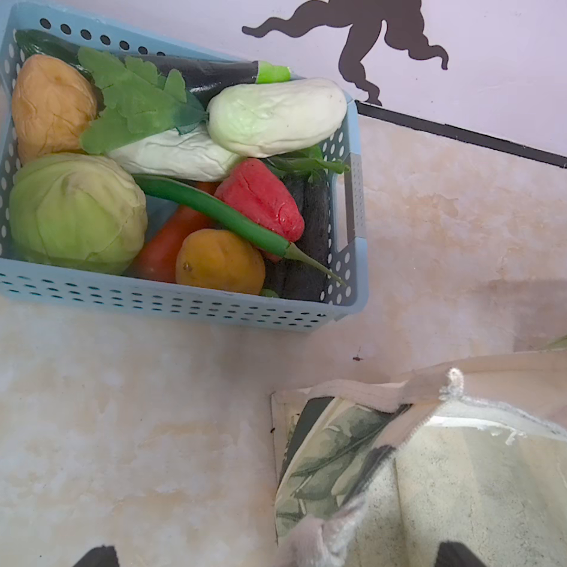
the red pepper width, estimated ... 3.8 centimetres
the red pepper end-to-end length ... 7.3 centimetres
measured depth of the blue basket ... 30.5 centimetres
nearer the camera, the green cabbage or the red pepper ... the green cabbage
